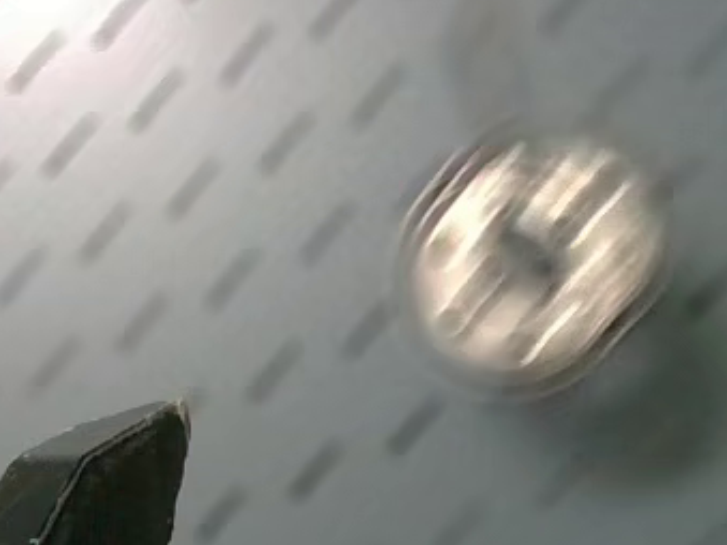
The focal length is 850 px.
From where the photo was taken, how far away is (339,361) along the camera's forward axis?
20.0 cm

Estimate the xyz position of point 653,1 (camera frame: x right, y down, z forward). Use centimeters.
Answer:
(7.0, -6.6, 20.9)

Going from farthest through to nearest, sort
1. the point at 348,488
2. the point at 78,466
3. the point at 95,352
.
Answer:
1. the point at 95,352
2. the point at 348,488
3. the point at 78,466

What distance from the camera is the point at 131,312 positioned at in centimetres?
22.0

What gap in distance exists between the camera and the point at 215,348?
211mm

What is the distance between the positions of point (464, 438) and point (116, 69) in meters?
0.141

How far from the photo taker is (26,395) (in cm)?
22.0

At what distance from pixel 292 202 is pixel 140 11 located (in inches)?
3.00

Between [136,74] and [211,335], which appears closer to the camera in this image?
[211,335]

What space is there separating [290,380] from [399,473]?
0.114 ft

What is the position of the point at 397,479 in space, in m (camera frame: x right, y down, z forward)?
(0.008, 0.048, 0.191)

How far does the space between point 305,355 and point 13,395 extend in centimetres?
8.0

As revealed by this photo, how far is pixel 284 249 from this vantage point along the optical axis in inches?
8.42

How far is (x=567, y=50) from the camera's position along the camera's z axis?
21.0 cm

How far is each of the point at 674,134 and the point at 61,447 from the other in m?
0.161

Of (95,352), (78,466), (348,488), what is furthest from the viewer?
(95,352)

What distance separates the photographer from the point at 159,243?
8.83 inches

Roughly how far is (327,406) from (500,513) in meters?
0.047

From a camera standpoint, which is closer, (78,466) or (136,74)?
(78,466)

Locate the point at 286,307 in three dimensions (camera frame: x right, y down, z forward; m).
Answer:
(-0.019, 0.009, 0.208)

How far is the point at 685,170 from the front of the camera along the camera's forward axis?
0.635 feet

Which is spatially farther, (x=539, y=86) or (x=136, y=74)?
(x=136, y=74)

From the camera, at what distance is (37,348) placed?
22.4 centimetres
